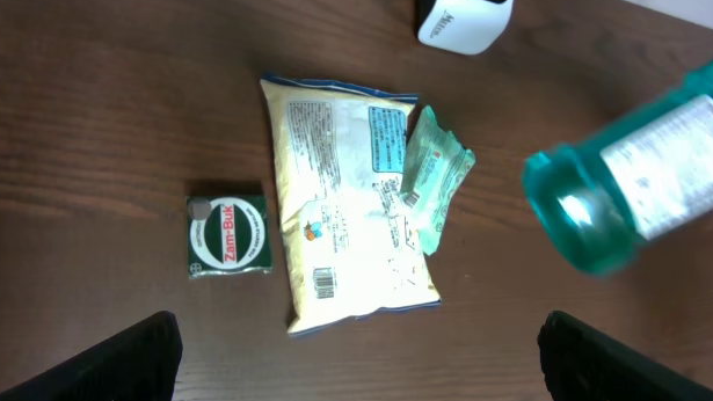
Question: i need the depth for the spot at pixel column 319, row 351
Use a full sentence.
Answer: The spot at pixel column 319, row 351 appears at a camera distance of 325 mm.

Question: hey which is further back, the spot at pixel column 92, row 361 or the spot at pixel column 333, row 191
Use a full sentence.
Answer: Comparing how far the spot at pixel column 92, row 361 and the spot at pixel column 333, row 191 are from the camera, the farther is the spot at pixel column 333, row 191.

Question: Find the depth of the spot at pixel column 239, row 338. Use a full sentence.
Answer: The spot at pixel column 239, row 338 lies at roughly 306 mm from the camera.

